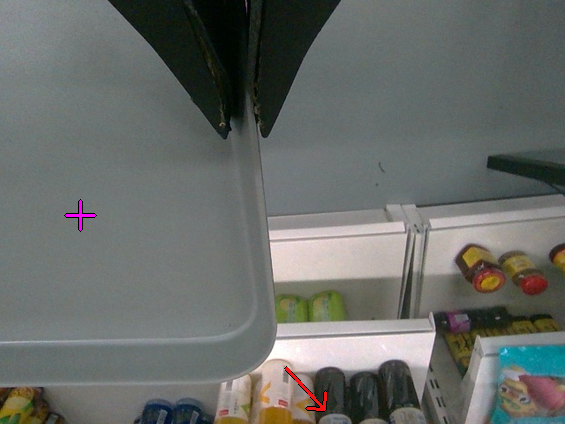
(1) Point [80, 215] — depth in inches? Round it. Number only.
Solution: 5
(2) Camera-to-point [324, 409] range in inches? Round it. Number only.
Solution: 27
